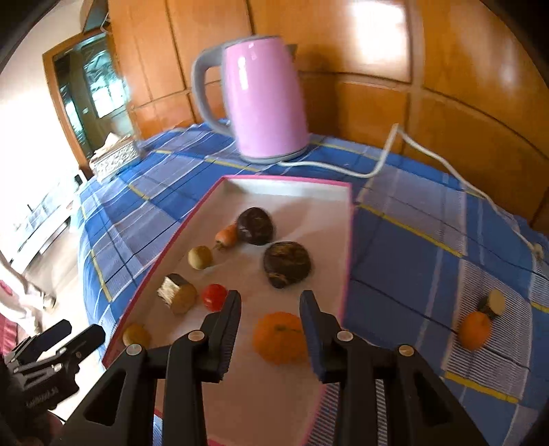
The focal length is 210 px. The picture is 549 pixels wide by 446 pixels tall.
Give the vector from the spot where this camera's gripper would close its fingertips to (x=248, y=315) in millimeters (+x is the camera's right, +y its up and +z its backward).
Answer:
(-19, -30, -48)

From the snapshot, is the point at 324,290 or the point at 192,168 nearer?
the point at 324,290

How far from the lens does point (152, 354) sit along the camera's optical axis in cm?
6.6

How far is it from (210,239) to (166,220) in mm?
103

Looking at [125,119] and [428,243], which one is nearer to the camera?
[428,243]

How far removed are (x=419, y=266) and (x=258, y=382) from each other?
0.657 ft

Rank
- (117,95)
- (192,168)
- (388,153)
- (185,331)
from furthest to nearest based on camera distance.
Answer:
1. (117,95)
2. (192,168)
3. (388,153)
4. (185,331)

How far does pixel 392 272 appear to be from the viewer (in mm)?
192

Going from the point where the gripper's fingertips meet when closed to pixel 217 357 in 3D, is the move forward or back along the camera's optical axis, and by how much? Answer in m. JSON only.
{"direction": "back", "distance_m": 0.061}

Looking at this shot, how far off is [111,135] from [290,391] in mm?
765

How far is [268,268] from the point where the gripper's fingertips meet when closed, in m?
0.059

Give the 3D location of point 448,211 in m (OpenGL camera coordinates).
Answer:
(0.272, 0.043, -0.234)

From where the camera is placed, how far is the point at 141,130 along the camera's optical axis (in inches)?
42.19

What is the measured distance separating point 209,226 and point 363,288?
19.7 cm

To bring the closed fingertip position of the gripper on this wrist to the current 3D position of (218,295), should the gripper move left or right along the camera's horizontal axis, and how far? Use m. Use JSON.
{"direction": "left", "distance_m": 0.046}

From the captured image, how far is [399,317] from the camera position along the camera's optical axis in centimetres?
15.9

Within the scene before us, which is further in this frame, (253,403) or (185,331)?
(185,331)

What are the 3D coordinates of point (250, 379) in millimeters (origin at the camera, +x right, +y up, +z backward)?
(-15, -109, -138)

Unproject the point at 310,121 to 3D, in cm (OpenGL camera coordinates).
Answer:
(9.7, 28.3, -44.5)

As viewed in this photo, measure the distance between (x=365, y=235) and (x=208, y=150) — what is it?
0.413 m

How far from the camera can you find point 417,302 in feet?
0.540

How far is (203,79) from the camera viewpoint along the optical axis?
277mm

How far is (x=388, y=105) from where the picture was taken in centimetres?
30.5

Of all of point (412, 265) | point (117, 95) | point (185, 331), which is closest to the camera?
point (185, 331)

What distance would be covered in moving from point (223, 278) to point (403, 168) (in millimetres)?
348

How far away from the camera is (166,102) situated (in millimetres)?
728

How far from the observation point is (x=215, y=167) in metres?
0.392
